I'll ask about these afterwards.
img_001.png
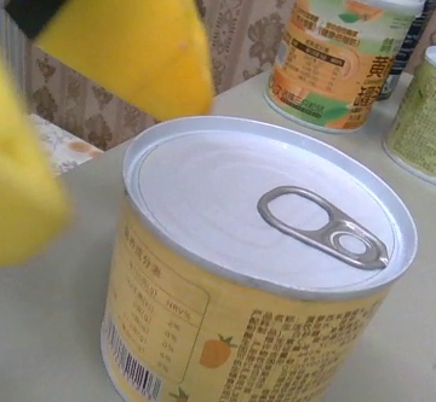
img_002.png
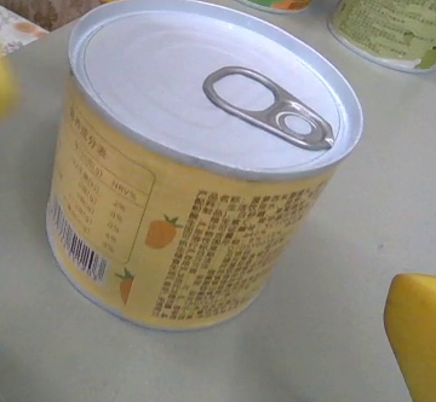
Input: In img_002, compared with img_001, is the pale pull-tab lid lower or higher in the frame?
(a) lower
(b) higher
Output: b
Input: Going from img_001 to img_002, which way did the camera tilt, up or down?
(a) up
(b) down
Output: b
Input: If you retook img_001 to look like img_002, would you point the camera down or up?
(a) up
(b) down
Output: b
